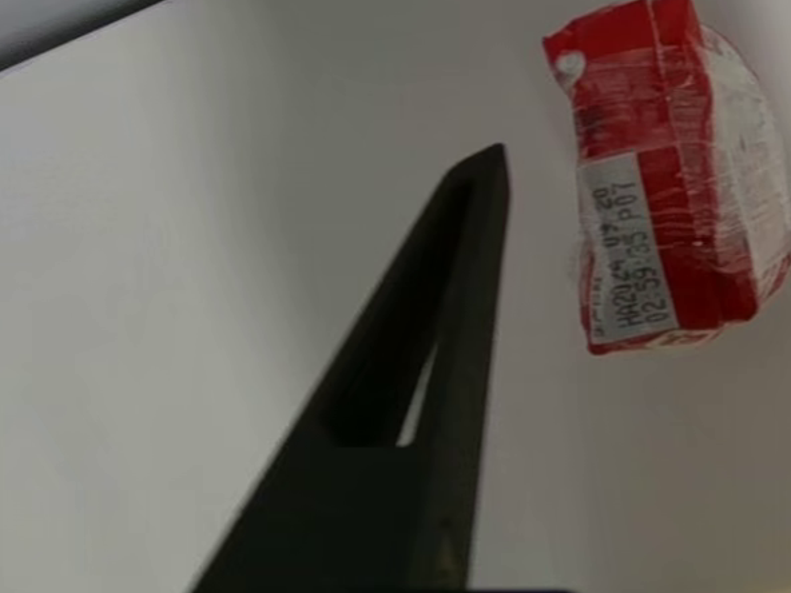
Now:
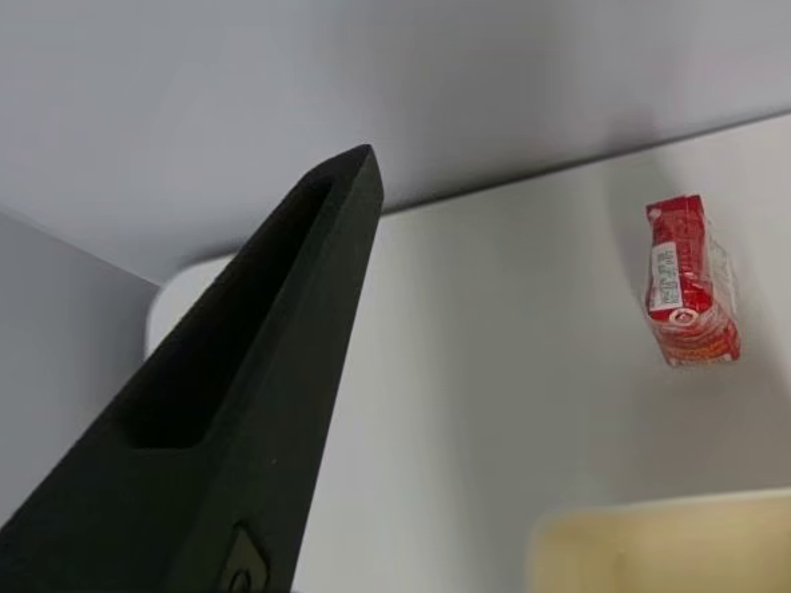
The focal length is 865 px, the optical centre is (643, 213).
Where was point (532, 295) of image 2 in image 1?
[369, 174]
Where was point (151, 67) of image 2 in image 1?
out of view
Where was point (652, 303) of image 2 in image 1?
[600, 322]
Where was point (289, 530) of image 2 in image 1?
on the gripper
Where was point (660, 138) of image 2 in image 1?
out of view
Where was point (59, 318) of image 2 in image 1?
out of view
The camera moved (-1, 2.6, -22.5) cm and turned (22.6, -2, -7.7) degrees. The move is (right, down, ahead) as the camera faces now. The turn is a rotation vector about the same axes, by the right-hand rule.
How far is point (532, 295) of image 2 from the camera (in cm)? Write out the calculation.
Match in image 1: (369, 174)
Lens distortion: small
Corrected for the turn = (369, 174) rotated by (-22.6, 2, 7.7) degrees = (373, 488)
Disparity in y = 488 − 295 = 193 px
Pixels from centre = 488 − 213 = 275 px
Depth = (focal length × move down − pixels from centre × move ahead) / disparity = (865 × 2.6 − 275 × (-22.5)) / 193 = (2249 − (-6187.5)) / 193 = 8436.5 / 193 = 43.7 cm
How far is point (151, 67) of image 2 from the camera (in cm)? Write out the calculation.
Match in image 1: out of view, so can't triangulate
Depth ≈ 33.3 cm
